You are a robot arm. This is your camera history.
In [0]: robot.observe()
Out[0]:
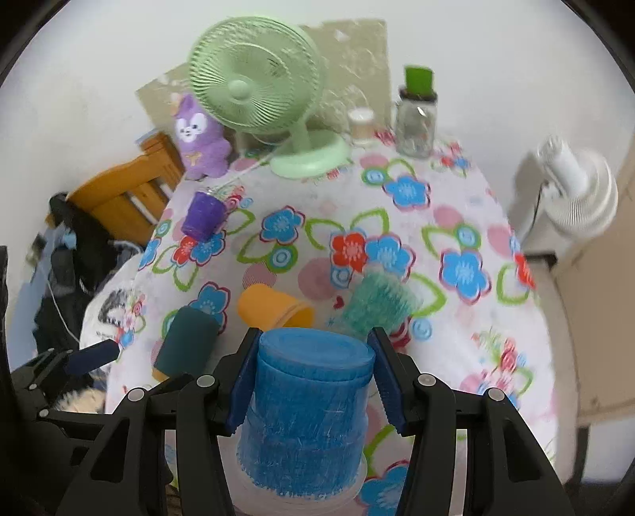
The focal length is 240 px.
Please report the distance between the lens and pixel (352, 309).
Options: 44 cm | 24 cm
24 cm
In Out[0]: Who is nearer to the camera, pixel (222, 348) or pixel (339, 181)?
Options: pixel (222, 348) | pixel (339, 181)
pixel (222, 348)
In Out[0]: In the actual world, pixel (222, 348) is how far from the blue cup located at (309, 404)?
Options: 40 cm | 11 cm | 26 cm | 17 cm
26 cm
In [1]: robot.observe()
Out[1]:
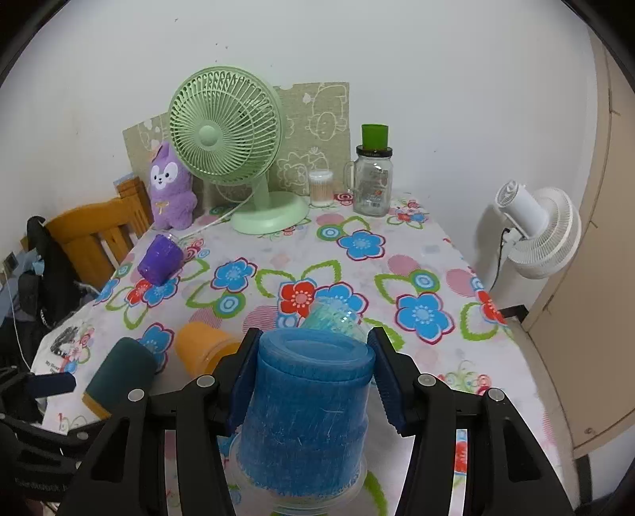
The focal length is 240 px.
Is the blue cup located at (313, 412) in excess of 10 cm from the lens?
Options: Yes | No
No
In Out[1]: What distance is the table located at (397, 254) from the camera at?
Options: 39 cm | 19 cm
39 cm
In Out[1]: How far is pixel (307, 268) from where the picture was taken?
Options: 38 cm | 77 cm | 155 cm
38 cm
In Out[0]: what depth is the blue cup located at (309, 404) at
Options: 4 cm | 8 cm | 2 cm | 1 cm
8 cm
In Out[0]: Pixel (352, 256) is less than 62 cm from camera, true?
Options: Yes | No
Yes
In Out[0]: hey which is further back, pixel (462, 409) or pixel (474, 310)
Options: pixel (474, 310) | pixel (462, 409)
pixel (474, 310)
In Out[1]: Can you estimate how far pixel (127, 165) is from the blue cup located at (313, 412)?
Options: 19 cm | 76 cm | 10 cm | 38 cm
76 cm
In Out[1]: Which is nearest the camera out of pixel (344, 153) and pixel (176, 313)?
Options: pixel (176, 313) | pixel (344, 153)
pixel (176, 313)
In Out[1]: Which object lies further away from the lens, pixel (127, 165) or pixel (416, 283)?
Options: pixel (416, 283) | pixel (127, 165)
pixel (127, 165)
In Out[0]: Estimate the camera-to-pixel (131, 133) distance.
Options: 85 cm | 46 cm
46 cm
